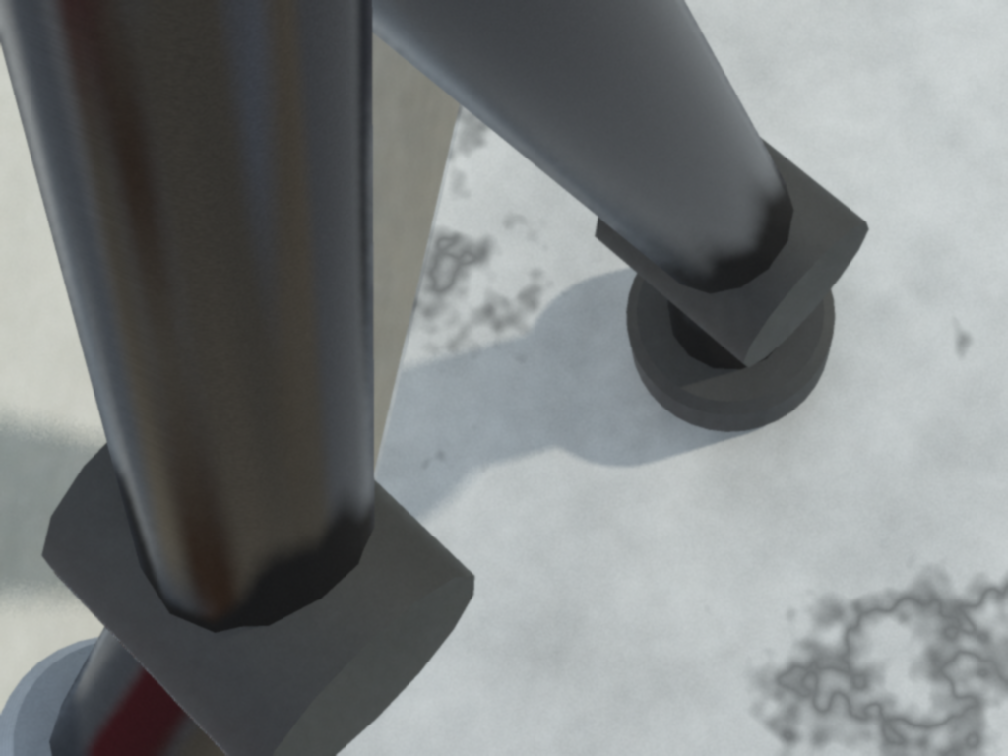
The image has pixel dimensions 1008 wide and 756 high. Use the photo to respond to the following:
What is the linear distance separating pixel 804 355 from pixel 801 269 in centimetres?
11.0

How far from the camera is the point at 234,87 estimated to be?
173 mm

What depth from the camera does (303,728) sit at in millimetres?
286

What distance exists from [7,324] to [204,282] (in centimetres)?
33.4

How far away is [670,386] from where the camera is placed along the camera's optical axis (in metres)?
0.569

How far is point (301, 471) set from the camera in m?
0.243

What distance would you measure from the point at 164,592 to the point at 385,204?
2.147ft

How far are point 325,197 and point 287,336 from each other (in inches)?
0.94

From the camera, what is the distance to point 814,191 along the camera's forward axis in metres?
0.474

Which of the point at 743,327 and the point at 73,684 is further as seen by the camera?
the point at 743,327

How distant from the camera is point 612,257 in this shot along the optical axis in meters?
0.619

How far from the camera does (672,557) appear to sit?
0.588 meters

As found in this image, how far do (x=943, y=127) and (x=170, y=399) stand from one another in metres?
0.458

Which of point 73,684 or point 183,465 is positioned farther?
point 73,684

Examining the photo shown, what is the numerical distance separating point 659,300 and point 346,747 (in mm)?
196

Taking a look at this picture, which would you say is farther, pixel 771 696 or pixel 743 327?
pixel 771 696

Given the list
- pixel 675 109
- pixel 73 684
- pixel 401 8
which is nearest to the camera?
pixel 401 8

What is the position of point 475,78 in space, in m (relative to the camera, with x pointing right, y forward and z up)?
(-0.004, 0.244, 0.045)

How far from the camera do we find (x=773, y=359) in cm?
56.5

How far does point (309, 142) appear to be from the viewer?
18.7 cm

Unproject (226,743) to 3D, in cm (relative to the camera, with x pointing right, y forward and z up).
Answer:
(-5.0, 29.0, -6.5)

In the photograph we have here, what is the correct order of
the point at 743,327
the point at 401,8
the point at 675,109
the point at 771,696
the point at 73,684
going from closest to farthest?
1. the point at 401,8
2. the point at 675,109
3. the point at 73,684
4. the point at 743,327
5. the point at 771,696

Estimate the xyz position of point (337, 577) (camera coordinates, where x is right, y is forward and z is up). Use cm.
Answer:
(-2.9, 28.1, -3.5)
